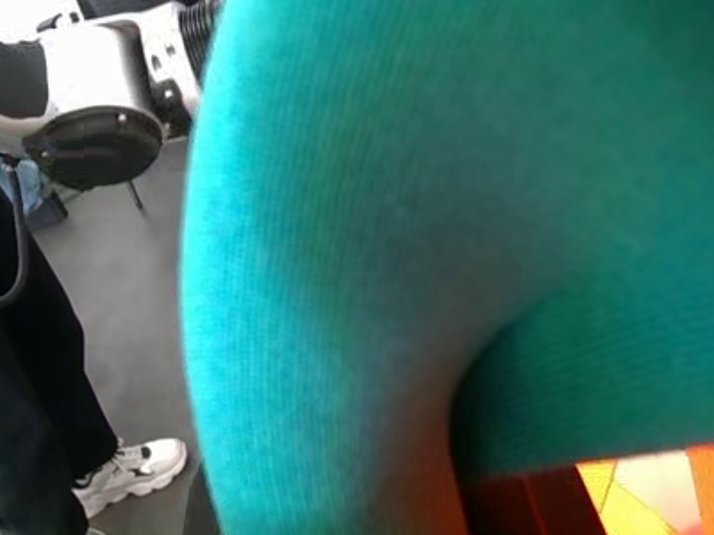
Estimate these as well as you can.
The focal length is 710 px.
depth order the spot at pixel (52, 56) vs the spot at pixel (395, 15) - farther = spot at pixel (52, 56)
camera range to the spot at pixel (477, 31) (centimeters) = 4.7
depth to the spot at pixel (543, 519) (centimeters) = 6.5
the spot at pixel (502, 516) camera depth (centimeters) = 6.6
